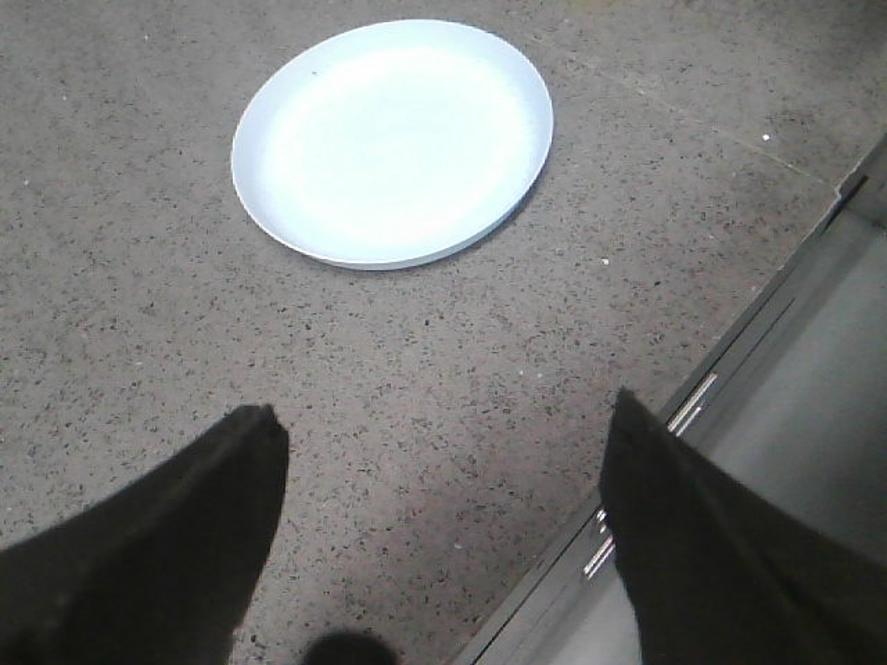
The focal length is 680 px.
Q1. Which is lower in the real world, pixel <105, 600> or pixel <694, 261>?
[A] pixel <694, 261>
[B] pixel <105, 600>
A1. [A]

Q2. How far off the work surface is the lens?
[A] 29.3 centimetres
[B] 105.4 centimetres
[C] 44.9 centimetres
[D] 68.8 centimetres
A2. [A]

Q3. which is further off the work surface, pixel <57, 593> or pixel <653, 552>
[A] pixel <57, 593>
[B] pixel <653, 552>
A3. [A]

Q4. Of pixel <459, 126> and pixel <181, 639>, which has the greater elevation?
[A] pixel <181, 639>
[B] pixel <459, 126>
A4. [A]

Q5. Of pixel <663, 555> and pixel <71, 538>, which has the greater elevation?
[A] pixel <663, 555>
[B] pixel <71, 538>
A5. [B]

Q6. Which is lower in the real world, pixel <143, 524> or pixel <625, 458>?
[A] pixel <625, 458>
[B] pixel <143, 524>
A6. [A]

